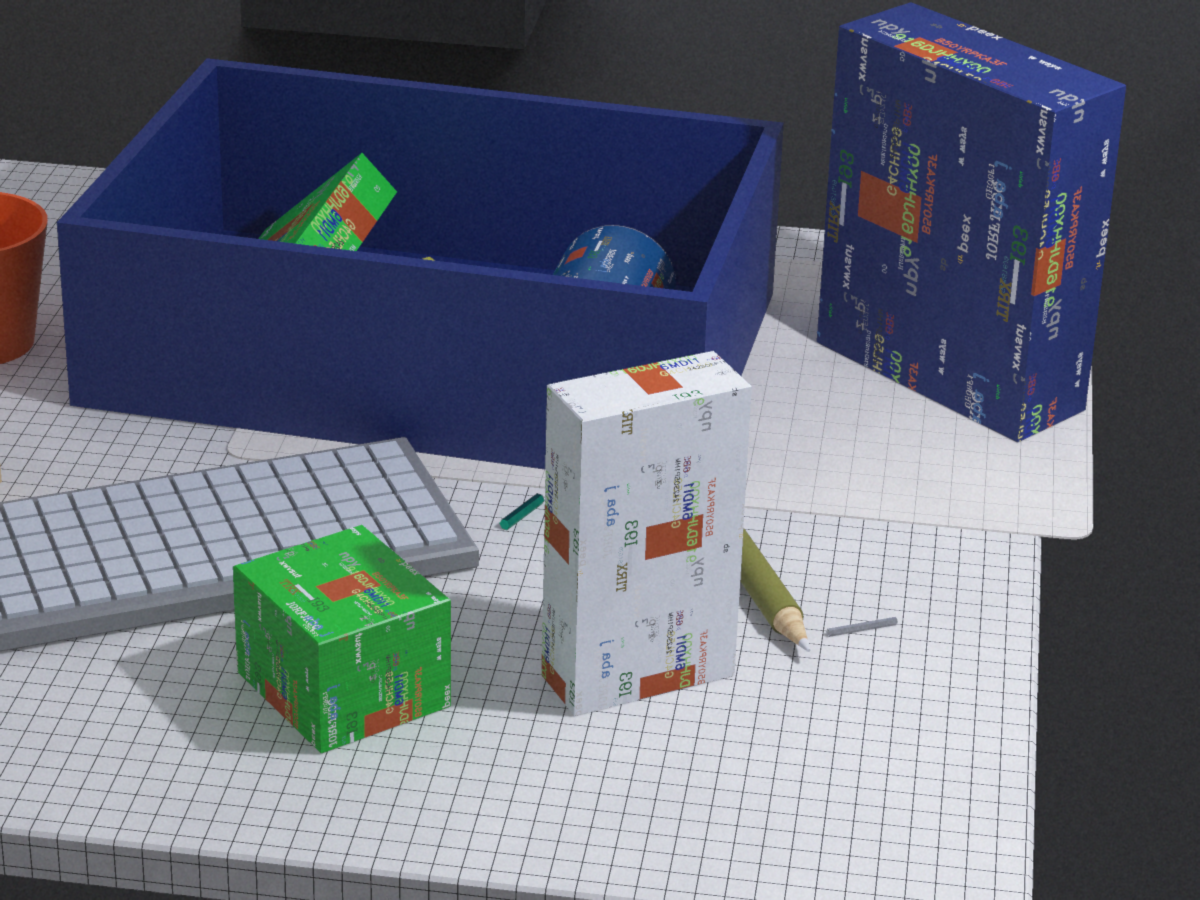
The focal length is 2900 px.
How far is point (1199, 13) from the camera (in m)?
4.49
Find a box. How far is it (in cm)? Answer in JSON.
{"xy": [967, 216], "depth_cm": 168.7}
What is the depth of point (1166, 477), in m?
3.23
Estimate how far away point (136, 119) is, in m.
4.02
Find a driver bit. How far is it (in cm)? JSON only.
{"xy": [521, 511], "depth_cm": 162.4}
